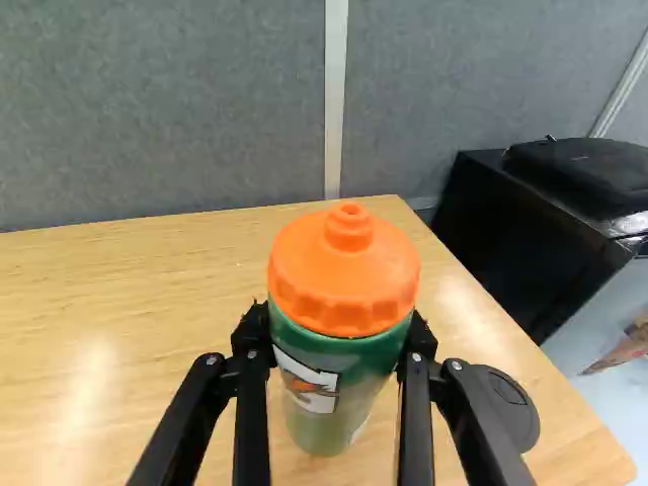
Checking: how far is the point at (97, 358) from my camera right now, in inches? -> Estimated at 12.1 in.
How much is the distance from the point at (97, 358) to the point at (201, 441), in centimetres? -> About 33.1 cm.
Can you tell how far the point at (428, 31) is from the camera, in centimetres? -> 47.5 cm from the camera.
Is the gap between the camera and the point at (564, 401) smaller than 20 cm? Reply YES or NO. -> NO
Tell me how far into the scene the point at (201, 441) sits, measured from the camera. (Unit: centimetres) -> Roughly 9.9 cm.
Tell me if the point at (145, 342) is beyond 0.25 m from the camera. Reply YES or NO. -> YES
